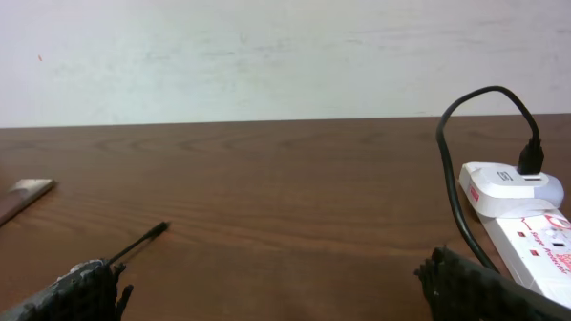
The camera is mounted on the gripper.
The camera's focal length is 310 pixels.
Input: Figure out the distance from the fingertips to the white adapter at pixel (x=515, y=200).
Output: 30.7 cm
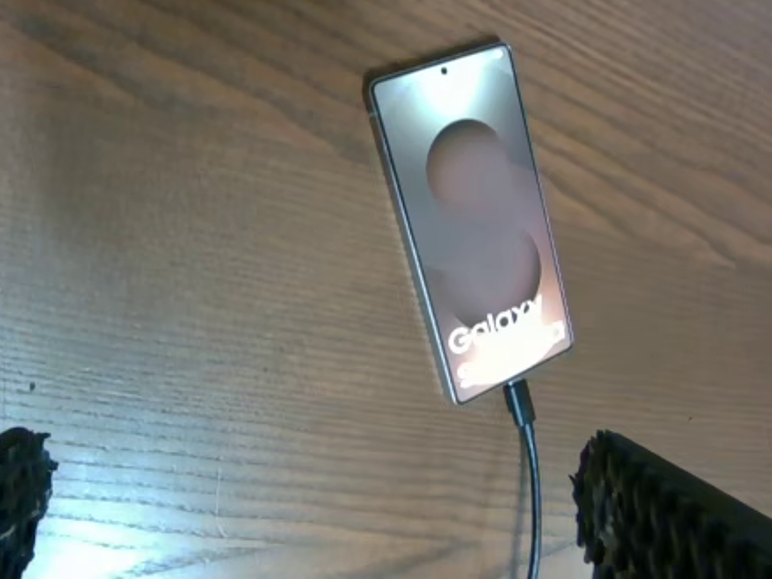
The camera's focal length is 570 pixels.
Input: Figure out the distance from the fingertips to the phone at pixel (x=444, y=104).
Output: 20.4 cm
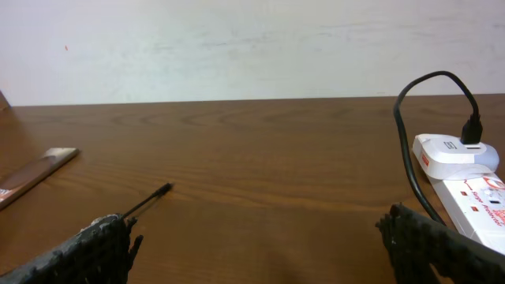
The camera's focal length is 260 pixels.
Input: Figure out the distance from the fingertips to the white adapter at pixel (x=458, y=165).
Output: 30.8 cm
